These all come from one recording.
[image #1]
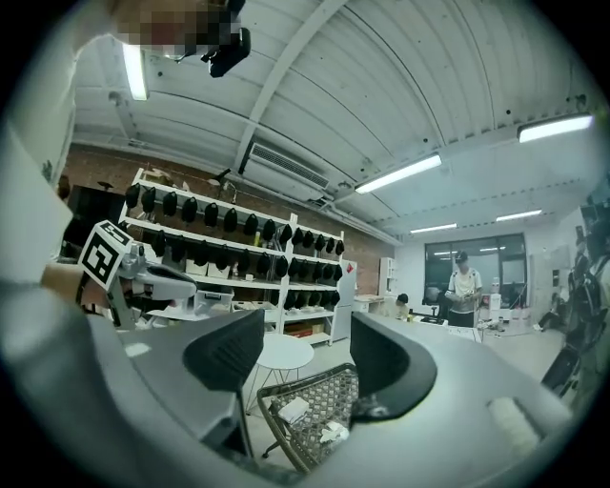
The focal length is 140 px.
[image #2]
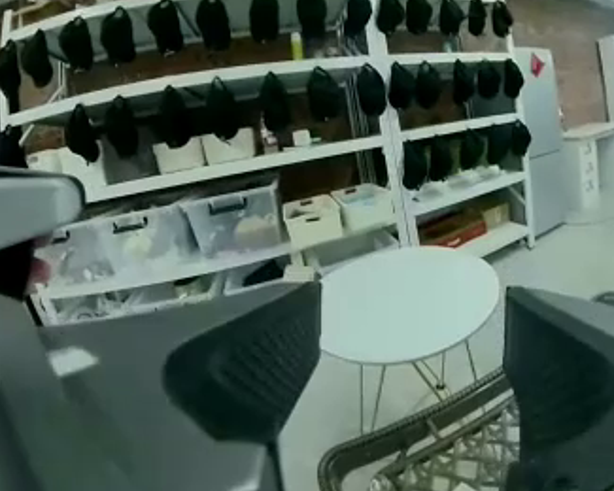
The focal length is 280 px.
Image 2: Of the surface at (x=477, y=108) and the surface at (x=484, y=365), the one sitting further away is the surface at (x=477, y=108).
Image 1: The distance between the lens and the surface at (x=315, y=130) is 1.5 m.
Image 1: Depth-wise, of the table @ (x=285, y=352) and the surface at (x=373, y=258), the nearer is the table @ (x=285, y=352).
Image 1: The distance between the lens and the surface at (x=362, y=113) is 1.2 m.
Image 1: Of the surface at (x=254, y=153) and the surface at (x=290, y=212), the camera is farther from the surface at (x=290, y=212).
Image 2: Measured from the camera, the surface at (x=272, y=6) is 1.0 m away.
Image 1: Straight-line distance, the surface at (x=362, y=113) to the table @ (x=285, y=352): 2.3 m.
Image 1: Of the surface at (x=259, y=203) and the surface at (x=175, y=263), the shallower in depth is the surface at (x=175, y=263).
